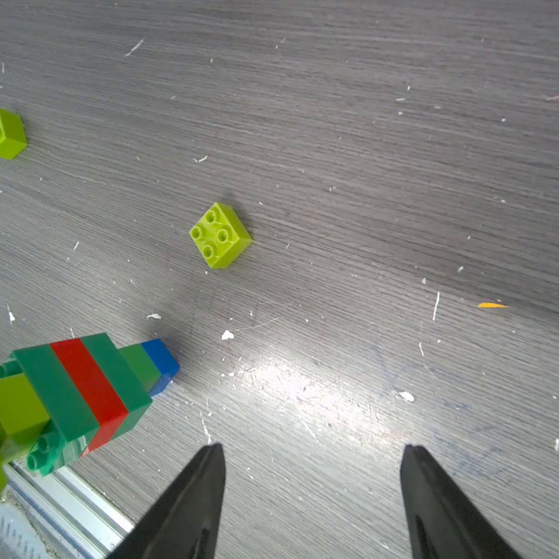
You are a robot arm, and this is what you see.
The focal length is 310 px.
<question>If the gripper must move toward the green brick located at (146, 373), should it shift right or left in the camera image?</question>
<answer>left</answer>
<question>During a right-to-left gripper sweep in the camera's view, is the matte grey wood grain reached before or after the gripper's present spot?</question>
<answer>before</answer>
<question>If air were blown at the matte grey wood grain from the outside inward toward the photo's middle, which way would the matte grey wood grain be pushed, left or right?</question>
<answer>left</answer>
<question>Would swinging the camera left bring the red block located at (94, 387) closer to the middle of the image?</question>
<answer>yes</answer>
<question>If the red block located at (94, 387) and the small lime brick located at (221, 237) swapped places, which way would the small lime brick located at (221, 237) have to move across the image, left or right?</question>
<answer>left</answer>
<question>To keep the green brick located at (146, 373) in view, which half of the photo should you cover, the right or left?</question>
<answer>right</answer>
